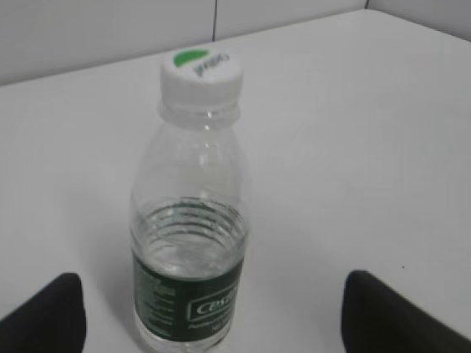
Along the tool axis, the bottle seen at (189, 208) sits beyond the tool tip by 0.069 m.
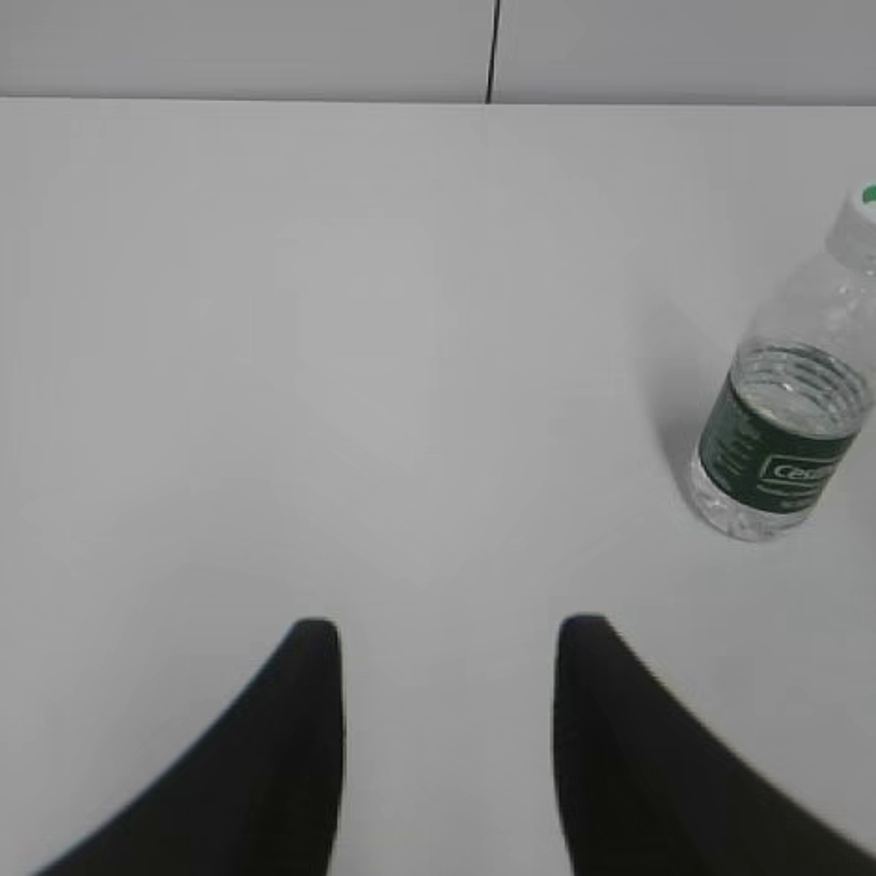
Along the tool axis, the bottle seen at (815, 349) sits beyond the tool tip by 0.265 m.
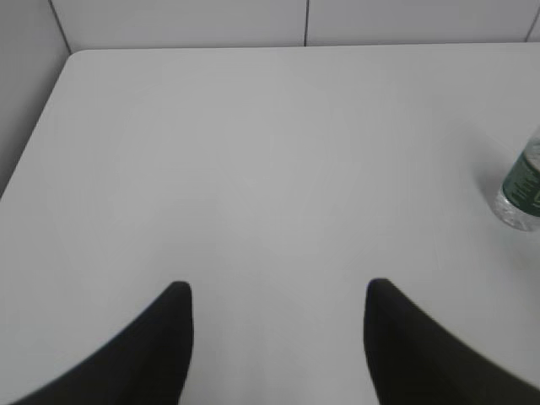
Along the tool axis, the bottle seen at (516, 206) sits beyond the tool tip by 0.315 m.
